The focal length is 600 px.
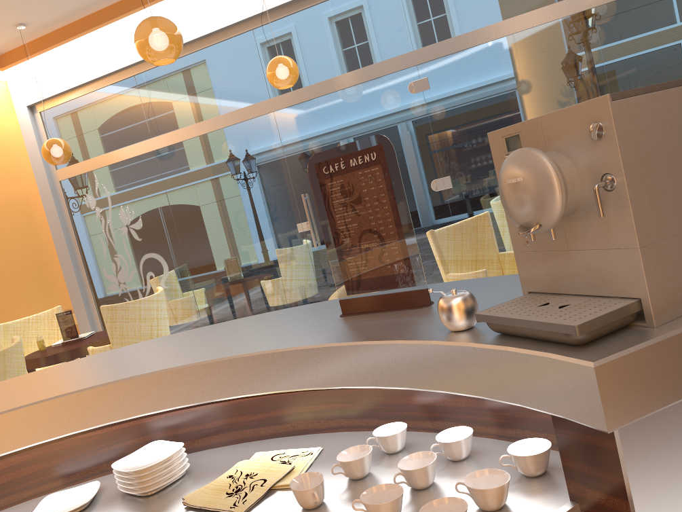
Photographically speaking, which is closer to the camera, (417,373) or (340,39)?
(417,373)

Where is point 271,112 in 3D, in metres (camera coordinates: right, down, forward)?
(-0.76, -1.57, 6.58)

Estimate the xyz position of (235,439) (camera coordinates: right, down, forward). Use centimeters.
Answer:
(-28, 49, 162)

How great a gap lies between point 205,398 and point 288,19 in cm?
567

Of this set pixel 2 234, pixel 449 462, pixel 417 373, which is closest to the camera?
pixel 417 373

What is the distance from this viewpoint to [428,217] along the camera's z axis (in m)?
6.18

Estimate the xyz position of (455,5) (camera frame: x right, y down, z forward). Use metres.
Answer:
(1.09, -2.39, 5.74)

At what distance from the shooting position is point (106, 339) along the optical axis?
18.5ft

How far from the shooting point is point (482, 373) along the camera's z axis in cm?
101

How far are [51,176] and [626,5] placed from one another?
682cm

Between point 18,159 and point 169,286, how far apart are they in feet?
8.30

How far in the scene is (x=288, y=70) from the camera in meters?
5.33

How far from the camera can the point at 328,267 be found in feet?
21.9

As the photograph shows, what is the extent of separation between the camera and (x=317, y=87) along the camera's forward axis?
250 inches

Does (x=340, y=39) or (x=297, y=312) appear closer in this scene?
(x=297, y=312)

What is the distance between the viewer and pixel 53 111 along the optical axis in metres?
7.61

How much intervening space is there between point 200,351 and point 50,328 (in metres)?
5.83

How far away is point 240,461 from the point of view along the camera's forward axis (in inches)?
58.9

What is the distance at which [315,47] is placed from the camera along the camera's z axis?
628 centimetres

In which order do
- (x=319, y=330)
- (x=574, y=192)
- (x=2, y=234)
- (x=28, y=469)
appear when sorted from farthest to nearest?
(x=2, y=234) → (x=28, y=469) → (x=319, y=330) → (x=574, y=192)

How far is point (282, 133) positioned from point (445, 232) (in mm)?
2605

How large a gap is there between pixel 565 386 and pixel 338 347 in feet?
1.69

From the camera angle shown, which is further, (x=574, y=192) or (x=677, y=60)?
(x=677, y=60)
